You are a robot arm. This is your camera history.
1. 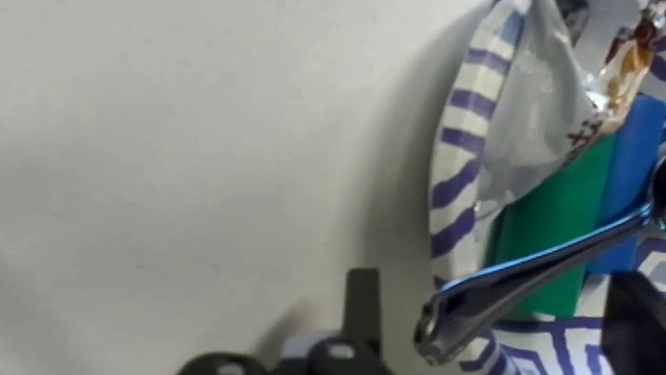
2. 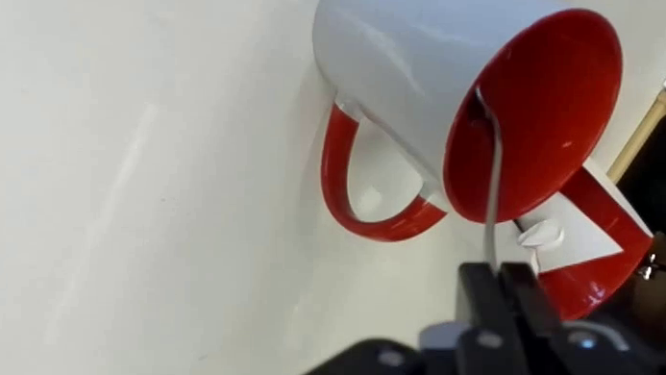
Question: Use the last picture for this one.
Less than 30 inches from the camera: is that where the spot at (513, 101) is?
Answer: Yes.

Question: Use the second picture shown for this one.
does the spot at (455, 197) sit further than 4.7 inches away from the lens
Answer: Yes.

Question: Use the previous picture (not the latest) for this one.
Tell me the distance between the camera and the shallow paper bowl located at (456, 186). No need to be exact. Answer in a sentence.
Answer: That's 7 inches.

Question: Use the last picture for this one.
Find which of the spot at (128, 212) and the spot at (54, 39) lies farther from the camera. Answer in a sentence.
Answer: The spot at (128, 212) is further away.

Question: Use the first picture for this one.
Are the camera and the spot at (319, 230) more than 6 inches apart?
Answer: Yes.

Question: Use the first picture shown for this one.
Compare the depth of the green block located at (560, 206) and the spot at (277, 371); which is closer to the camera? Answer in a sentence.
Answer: The spot at (277, 371) is closer.

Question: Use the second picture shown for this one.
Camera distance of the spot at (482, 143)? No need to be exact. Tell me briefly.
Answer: About 12 inches from the camera.

